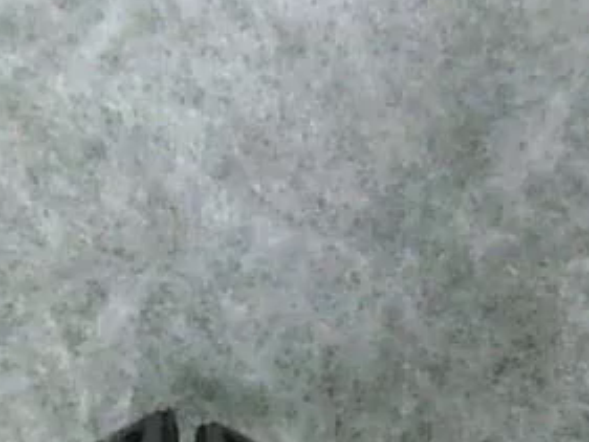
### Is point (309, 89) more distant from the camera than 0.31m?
no

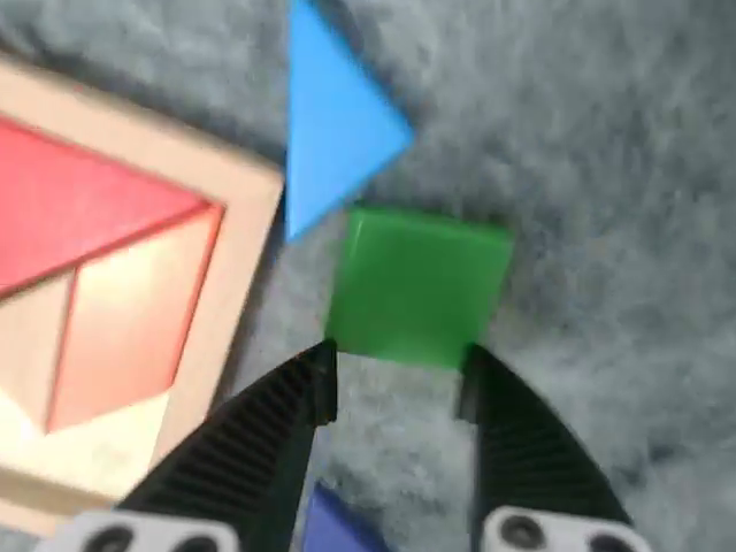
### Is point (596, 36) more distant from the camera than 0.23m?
no

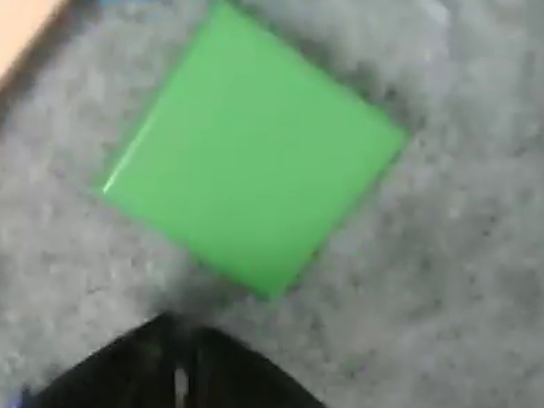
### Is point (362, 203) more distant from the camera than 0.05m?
yes

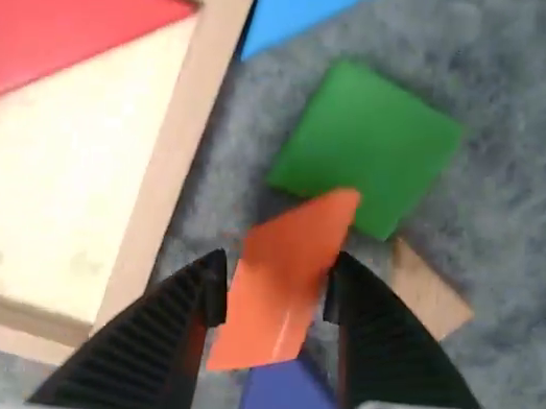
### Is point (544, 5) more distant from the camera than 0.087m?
yes

